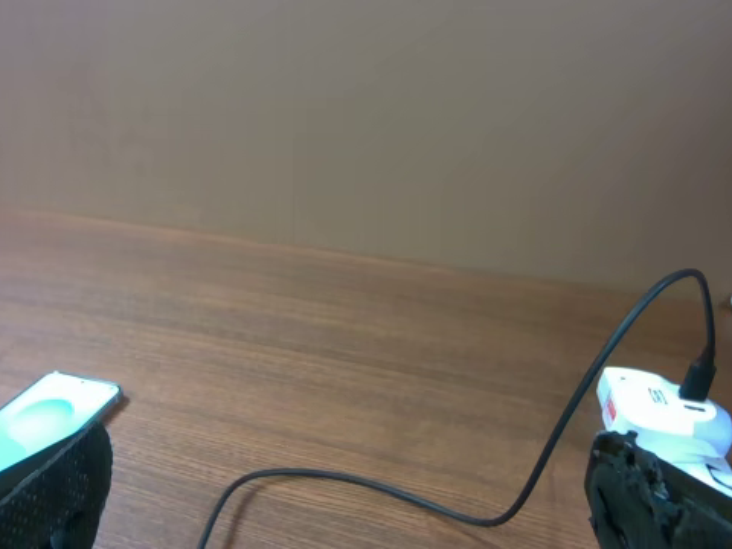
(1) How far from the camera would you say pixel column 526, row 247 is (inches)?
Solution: 23.7 in
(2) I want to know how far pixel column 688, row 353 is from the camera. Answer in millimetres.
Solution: 485 mm
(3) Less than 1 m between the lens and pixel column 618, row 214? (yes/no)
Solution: yes
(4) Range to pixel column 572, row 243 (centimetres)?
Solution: 58.9 cm
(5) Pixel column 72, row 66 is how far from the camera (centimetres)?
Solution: 61.2 cm
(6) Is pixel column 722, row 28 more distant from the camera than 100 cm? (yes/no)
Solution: no
